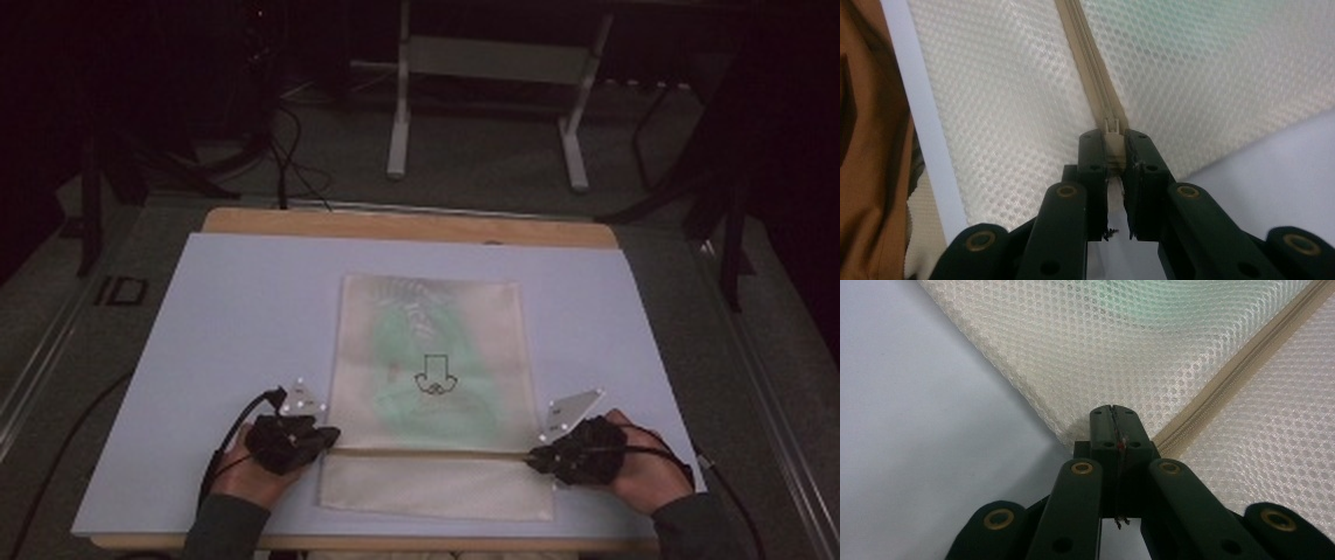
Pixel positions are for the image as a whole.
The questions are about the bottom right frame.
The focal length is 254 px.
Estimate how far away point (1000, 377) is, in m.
0.12
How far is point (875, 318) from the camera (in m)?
0.12
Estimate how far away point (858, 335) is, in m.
0.12
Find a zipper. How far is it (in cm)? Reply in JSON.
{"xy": [1236, 372], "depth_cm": 12.2}
